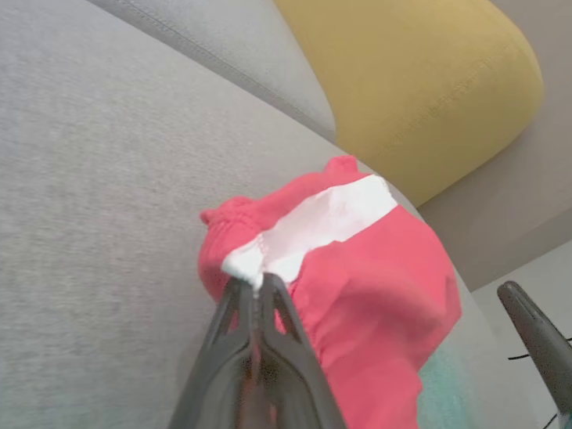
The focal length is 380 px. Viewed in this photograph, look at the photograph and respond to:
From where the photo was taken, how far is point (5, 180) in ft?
0.503

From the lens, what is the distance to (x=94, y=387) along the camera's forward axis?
0.428ft

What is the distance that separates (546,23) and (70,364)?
44.17 inches

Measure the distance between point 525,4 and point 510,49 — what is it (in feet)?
1.286

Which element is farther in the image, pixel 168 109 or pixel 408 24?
pixel 408 24

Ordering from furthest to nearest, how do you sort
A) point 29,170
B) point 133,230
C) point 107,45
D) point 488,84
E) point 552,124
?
1. point 552,124
2. point 488,84
3. point 107,45
4. point 133,230
5. point 29,170

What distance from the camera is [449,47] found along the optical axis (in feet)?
2.343

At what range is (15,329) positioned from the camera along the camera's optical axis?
12.1 cm

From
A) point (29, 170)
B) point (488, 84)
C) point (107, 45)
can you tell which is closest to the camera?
point (29, 170)

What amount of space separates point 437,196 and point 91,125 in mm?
863

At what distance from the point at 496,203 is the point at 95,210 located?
2.932ft

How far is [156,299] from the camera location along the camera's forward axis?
175mm

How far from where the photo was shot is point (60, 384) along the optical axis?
0.401ft

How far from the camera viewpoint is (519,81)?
0.710m

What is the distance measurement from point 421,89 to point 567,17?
44.5 centimetres

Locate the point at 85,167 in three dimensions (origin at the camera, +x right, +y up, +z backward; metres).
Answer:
(-0.103, 0.024, -0.192)

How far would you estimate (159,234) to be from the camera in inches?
7.99

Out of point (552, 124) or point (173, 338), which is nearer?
point (173, 338)

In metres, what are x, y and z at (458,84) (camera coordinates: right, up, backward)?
(0.287, 0.216, -0.689)

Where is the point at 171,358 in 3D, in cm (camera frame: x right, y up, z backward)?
(-5.1, -6.5, -16.3)

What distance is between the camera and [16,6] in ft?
0.809

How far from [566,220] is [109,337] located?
0.978 metres

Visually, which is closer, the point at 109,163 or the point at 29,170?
the point at 29,170
